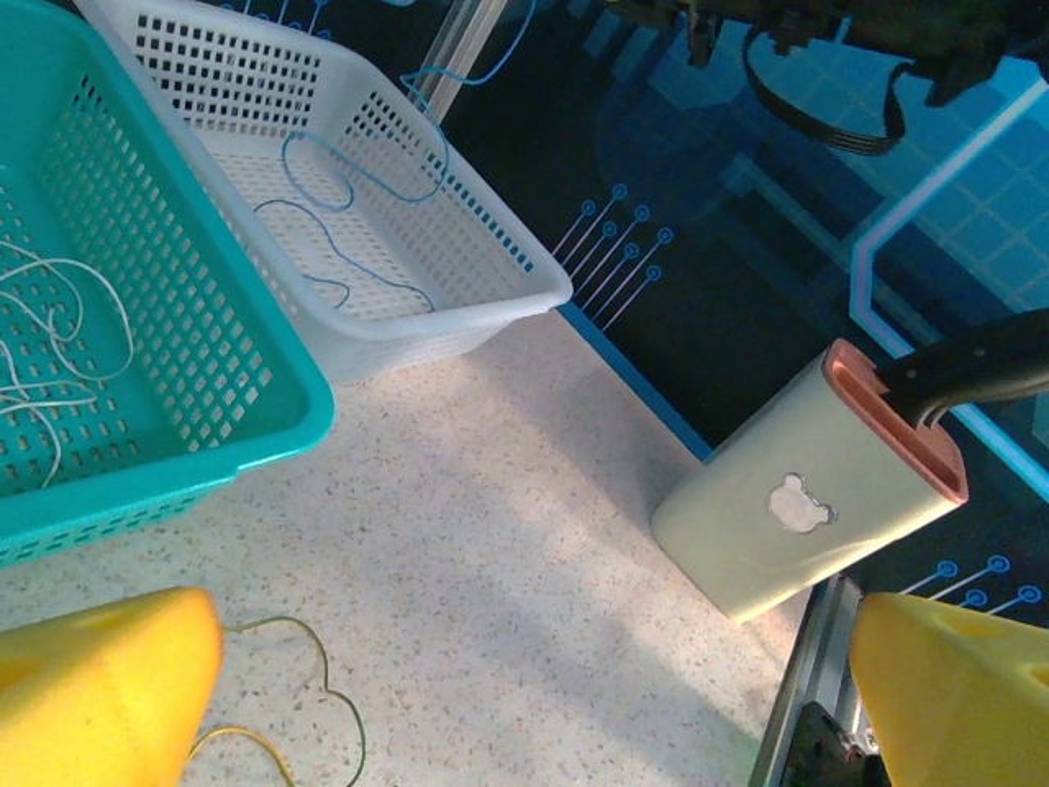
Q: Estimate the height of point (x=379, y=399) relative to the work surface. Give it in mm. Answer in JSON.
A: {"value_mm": 0}
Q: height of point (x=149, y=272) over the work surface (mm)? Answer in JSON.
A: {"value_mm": 57}
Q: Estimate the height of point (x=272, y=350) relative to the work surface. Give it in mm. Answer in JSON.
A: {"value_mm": 99}
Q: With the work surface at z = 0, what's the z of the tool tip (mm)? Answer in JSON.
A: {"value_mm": 252}
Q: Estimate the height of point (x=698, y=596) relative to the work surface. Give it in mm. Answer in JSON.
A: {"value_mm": 0}
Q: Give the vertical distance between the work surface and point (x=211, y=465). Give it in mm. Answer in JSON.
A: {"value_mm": 105}
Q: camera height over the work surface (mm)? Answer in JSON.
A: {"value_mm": 324}
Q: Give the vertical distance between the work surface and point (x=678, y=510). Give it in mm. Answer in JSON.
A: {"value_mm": 33}
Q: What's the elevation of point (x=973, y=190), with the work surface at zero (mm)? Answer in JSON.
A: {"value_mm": 343}
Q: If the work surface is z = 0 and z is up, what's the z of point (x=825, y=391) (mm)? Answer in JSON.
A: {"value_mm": 194}
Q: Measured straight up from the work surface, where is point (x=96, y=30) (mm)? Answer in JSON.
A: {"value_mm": 106}
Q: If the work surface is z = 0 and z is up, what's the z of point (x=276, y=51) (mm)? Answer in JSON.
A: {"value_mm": 92}
